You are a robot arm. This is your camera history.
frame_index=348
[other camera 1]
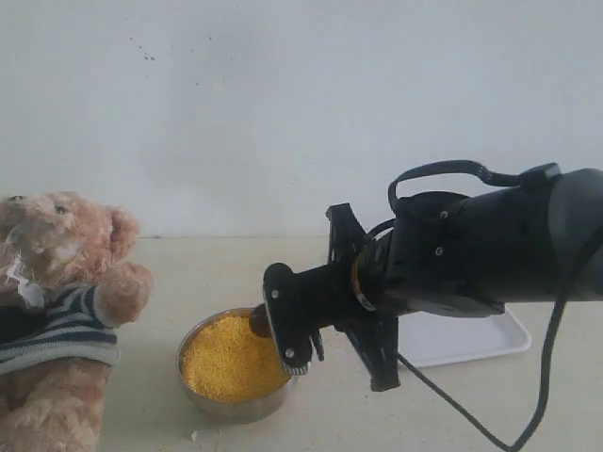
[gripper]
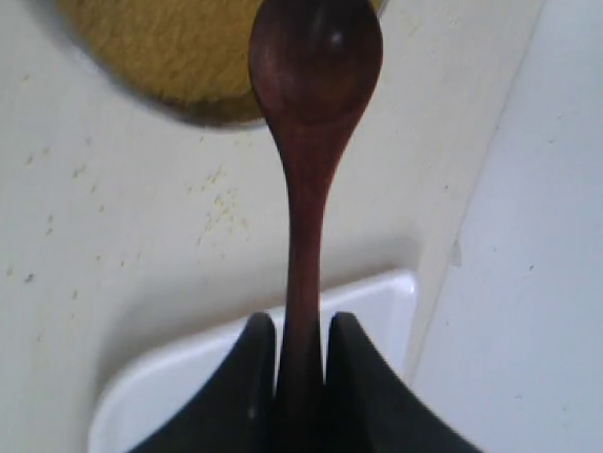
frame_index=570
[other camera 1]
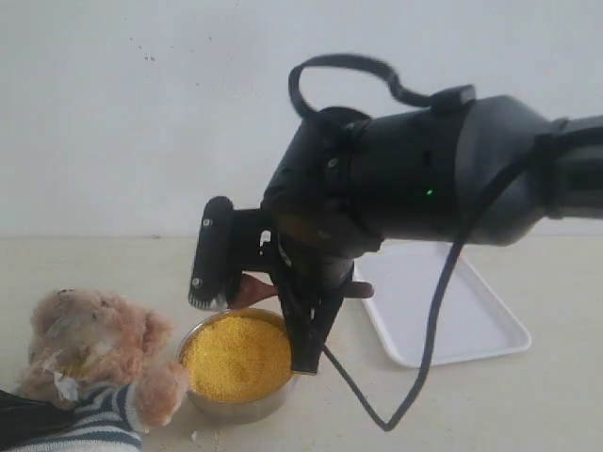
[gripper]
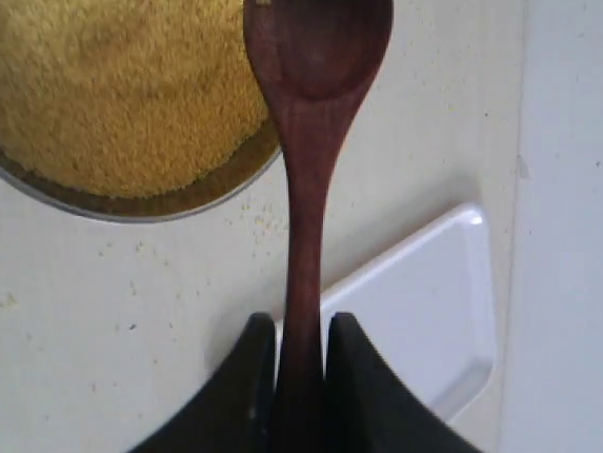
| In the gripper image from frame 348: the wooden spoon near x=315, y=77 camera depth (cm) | 10.2 |
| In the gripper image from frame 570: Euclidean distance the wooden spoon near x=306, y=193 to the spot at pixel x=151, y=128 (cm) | 12.8 |
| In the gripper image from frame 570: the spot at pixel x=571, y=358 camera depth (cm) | 47.3 |
